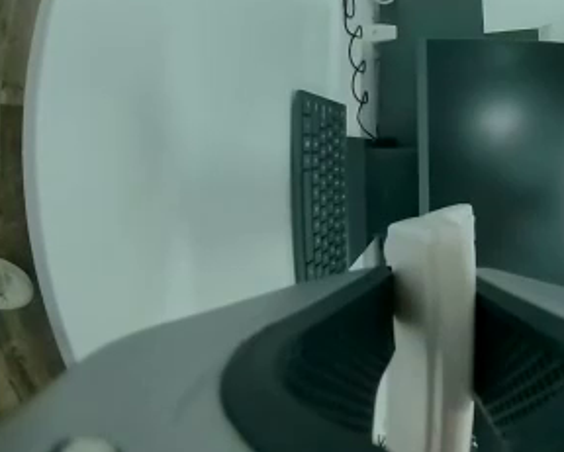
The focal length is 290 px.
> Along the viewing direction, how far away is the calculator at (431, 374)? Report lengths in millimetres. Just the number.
101
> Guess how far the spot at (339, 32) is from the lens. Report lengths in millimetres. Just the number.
370
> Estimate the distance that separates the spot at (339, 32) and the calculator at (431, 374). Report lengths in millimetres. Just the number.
431
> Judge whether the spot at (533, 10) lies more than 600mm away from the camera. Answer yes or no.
yes
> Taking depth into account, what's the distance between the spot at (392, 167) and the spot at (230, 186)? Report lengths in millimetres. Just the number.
340
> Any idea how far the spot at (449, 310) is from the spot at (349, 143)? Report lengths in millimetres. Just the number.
385
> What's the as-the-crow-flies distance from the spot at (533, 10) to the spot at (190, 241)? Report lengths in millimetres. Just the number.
2715
